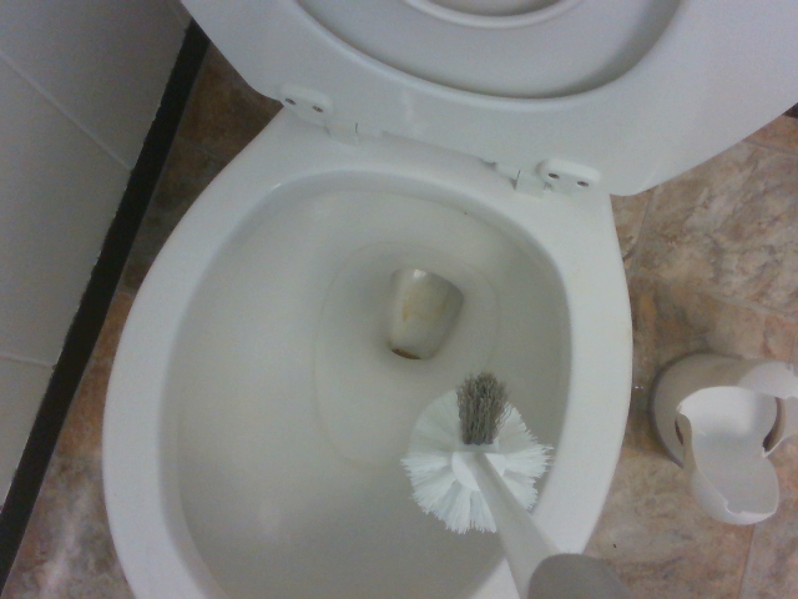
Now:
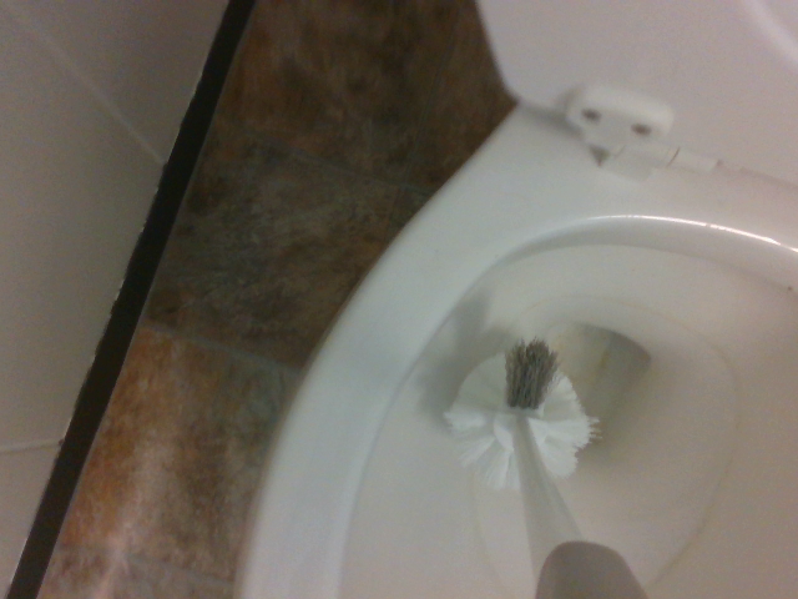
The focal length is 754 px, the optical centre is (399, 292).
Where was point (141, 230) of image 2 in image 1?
[113, 216]
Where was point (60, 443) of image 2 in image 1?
[53, 367]
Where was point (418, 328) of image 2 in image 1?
[216, 236]
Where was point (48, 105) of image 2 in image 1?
[25, 120]
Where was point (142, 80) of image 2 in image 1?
[103, 108]
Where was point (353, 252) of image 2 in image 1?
hidden
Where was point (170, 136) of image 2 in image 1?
[133, 149]
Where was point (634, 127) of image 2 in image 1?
[314, 108]
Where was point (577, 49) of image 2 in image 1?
[262, 63]
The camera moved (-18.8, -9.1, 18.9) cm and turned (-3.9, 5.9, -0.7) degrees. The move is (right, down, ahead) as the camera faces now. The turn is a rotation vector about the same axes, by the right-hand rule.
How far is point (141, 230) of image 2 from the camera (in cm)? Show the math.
Match in image 1: (113, 216)
Lens distortion: small
Corrected for the turn = (113, 216) rotated by (3.9, -5.9, 0.7) degrees = (18, 155)
Parallax in x = 18 − 141 = -123 px
Pixels from centre = 18 − 399 = -381 px
Depth = (focal length × move right − pixels from centre × move ahead) / parallax = (754 × (-18.8) − (-381) × 18.9) / (-123) = (-14175.2 − (-7200.9)) / (-123) = -6974.3 / (-123) = 56.7 cm
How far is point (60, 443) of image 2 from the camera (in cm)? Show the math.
Match in image 1: (53, 367)
Lens distortion: small
Corrected for the turn = (53, 367) rotated by (3.9, -5.9, 0.7) degrees = (-45, 313)
Parallax in y = 313 − 443 = -130 px
Pixels from centre = 313 − 292 = 21 px
Depth = (focal length × move down − pixels from centre × move ahead) / parallax = (754 × (-9.1) − 21 × 18.9) / (-130) = (-6861.4 − 396.9) / (-130) = -7258.3 / (-130) = 55.8 cm
